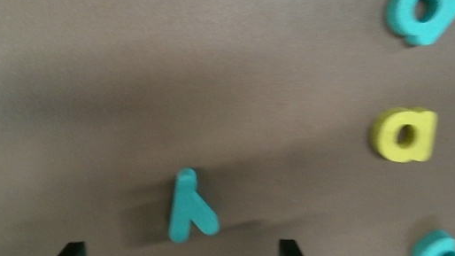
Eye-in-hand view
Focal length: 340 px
[request] Which side of the frame should the arm head for if it wants to touch the yellow d-shaped letter: right or left?
[reply] right
[request] A person stands in front of the camera, facing it. Which of their hands, right or left, is farther from the yellow d-shaped letter?
[reply] right
